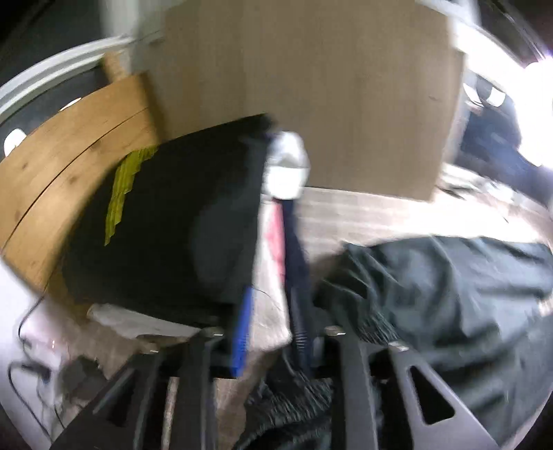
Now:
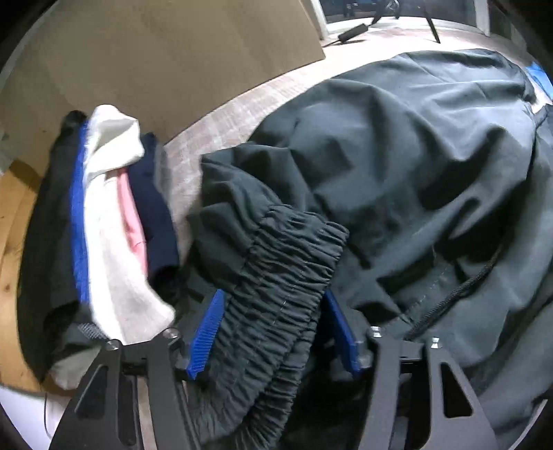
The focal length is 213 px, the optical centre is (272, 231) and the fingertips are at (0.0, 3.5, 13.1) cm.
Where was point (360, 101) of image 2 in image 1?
[439, 268]
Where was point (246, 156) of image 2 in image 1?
[372, 267]
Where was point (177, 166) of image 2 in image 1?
[306, 219]
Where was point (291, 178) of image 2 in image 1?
[388, 297]
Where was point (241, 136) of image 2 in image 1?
[358, 233]
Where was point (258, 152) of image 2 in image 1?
[379, 271]
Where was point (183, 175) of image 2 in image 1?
[308, 230]
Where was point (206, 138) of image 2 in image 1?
[334, 214]
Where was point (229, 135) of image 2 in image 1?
[352, 226]
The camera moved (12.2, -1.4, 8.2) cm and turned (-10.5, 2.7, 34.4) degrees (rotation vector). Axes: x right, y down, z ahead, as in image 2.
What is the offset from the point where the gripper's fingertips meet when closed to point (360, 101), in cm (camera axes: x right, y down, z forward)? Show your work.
Match in image 1: (439, 268)
Lens distortion: too large to triangulate
Estimated depth ≈ 14.9 cm
Right of the camera ≈ 7.6 cm
Down from the camera ≈ -11.4 cm
From the fingertips = (right, down, depth) - fingertips = (7.6, -11.4, 14.9) - (0.0, 3.5, 13.1) = (7.6, -14.9, 1.8) cm
Between the fingers? no
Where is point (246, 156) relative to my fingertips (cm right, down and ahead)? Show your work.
Match in image 1: (372, 267)
Lens distortion: too large to triangulate
Estimated depth ≈ 14.2 cm
Right of the camera ≈ -1.9 cm
Down from the camera ≈ -5.2 cm
From the fingertips = (right, down, depth) - fingertips = (-1.9, -5.2, 14.2) - (0.0, 3.5, 13.1) = (-1.9, -8.7, 1.1) cm
Between the fingers? no
